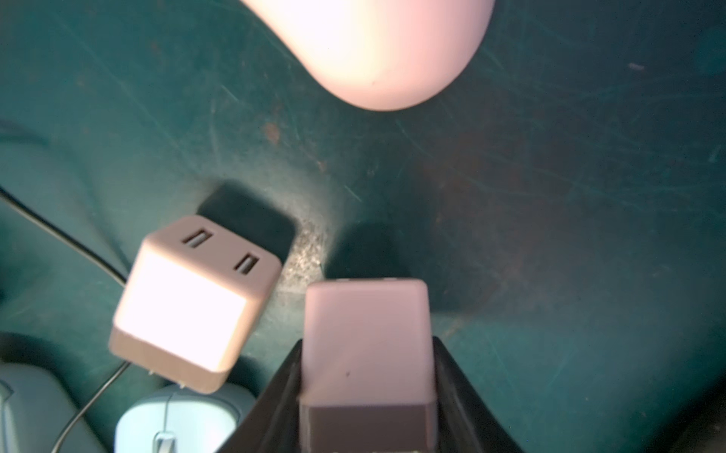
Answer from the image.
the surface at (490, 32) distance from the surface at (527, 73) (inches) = 0.7
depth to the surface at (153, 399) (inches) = 4.1
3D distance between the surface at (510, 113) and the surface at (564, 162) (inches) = 1.1
